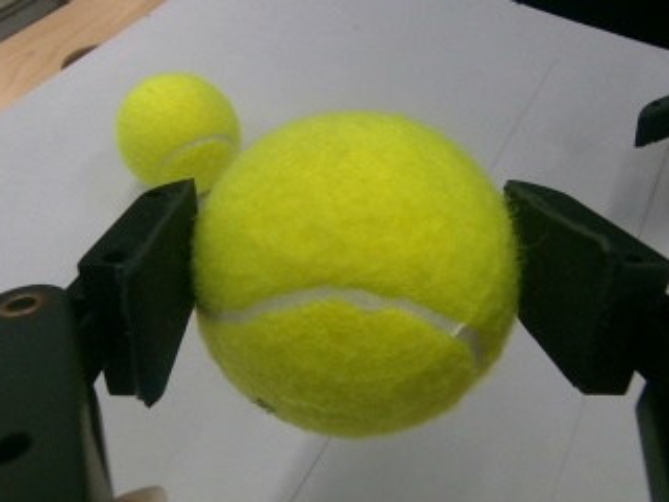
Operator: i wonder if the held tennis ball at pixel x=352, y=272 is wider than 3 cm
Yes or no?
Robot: Yes
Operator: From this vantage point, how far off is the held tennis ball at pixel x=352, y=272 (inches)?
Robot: 3.2
